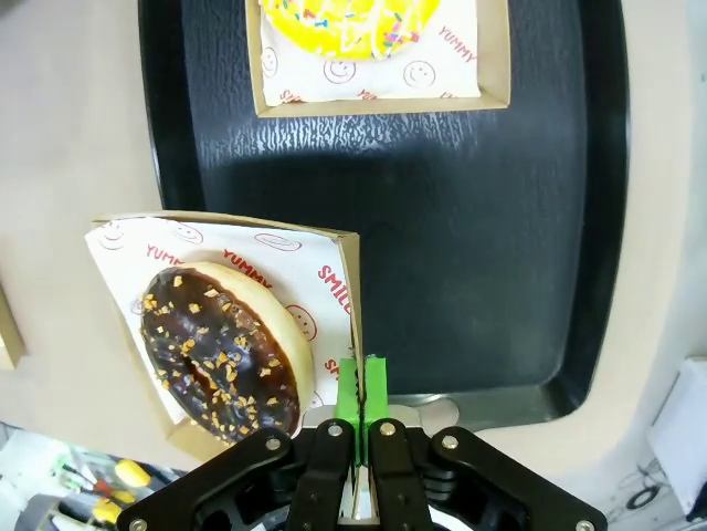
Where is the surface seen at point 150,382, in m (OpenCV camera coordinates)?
(-0.110, 0.058, 0.192)

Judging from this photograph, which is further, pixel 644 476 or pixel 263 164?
pixel 644 476

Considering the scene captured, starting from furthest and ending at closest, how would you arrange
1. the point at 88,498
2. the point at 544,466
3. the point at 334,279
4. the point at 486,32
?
the point at 88,498 → the point at 544,466 → the point at 486,32 → the point at 334,279

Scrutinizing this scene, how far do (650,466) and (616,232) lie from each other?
211.9cm

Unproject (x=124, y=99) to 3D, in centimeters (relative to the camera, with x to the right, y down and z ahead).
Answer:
(-16.2, -12.3, 23.0)

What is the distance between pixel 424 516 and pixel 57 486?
0.924 metres

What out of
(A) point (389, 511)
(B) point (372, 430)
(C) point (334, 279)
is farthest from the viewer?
(C) point (334, 279)

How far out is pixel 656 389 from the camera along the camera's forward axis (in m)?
1.297

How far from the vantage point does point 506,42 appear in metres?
0.169

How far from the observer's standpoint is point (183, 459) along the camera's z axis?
14.75 inches

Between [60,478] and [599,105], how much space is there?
1.017 meters

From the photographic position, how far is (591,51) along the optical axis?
18.6 cm

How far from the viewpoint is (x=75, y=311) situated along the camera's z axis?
0.309 m

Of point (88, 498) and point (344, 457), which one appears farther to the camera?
point (88, 498)

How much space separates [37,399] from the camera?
0.377 m

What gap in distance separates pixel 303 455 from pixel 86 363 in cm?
35.2

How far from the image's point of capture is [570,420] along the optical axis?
1.012ft

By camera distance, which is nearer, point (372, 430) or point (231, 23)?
point (372, 430)

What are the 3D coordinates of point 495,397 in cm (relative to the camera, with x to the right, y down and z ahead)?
(11.0, 9.7, 29.1)

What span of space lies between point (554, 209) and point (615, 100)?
3.22 inches

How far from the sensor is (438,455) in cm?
9.1

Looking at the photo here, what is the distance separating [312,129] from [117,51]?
0.520 feet

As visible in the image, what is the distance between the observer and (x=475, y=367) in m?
0.285
